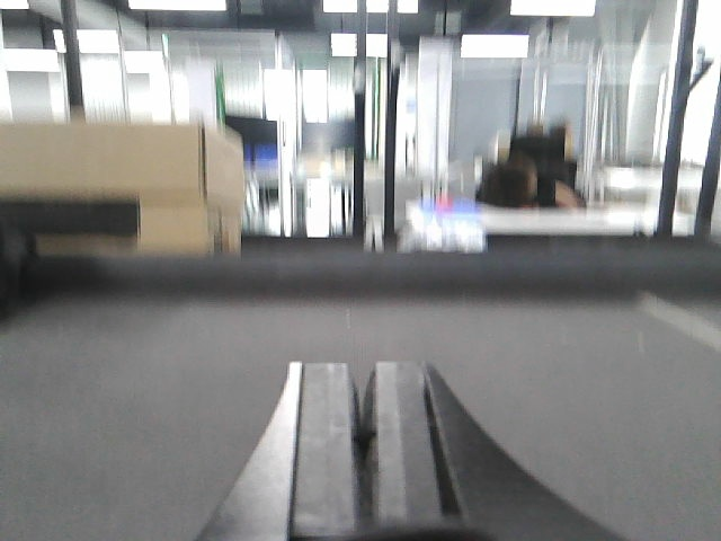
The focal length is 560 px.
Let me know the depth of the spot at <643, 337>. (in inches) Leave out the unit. 28.6
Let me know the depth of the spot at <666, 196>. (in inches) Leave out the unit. 56.7
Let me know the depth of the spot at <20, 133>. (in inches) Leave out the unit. 35.6
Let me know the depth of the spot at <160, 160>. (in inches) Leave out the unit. 35.7
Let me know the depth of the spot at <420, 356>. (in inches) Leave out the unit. 26.1
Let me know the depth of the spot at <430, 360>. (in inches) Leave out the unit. 25.6
